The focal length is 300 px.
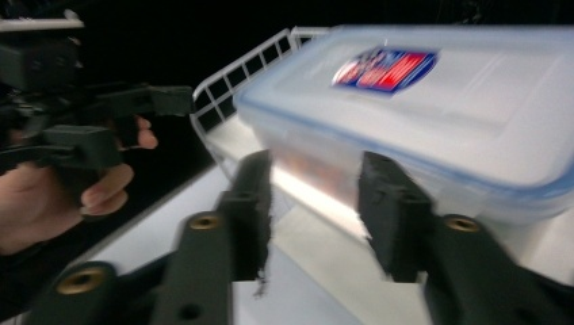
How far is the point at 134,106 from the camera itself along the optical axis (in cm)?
25.4

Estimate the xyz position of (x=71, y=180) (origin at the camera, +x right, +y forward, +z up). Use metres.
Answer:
(-0.184, 0.250, -0.016)

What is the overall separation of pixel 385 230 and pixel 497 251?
0.026 meters

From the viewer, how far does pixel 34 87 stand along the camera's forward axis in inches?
8.49

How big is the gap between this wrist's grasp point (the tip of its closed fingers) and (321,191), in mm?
103

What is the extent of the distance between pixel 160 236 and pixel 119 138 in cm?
30.6

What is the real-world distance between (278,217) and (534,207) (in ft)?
1.206

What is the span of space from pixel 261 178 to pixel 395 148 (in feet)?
0.336

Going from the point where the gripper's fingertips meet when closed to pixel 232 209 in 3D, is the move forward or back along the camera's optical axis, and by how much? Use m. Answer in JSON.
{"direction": "back", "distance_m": 0.037}

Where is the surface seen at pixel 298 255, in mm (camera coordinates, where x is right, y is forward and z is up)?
(16, 394, -125)

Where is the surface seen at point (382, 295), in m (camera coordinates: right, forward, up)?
(0.106, 0.323, -0.147)

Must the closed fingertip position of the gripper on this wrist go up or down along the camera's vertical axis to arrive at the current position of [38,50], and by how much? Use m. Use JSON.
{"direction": "up", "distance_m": 0.087}

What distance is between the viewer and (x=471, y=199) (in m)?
0.122

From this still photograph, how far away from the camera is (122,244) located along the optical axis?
536 millimetres

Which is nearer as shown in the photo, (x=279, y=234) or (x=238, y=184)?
(x=238, y=184)

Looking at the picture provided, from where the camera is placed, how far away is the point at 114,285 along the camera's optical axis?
0.056 meters

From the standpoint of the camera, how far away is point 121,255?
515mm

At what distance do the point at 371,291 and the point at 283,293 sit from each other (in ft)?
0.364

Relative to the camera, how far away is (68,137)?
166 mm

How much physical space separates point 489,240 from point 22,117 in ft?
0.865

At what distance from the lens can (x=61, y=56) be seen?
0.748 ft

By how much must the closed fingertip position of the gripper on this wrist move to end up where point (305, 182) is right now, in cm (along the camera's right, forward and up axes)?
(0.5, 11.2, -0.9)

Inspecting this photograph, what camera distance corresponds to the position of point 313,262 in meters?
0.379

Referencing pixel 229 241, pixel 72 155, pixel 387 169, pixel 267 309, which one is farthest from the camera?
pixel 267 309

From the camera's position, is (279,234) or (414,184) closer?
(414,184)

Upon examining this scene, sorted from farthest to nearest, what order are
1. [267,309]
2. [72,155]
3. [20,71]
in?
[267,309]
[20,71]
[72,155]

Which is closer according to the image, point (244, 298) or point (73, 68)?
point (73, 68)
